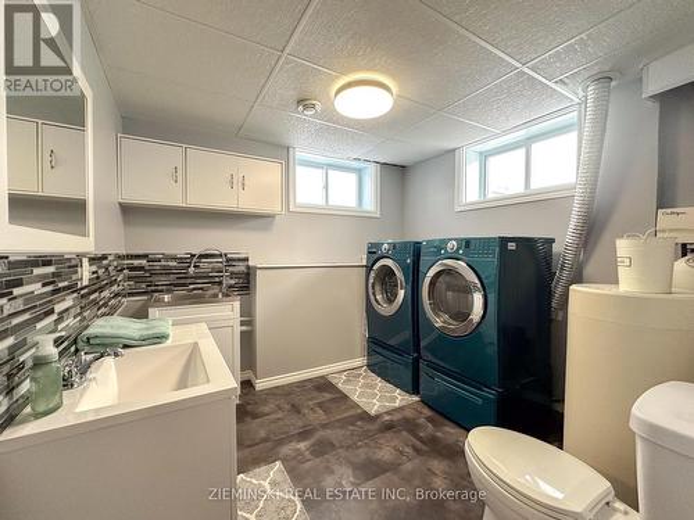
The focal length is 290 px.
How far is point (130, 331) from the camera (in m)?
1.184
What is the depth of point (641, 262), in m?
1.206
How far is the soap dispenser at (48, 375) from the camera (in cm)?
67.8
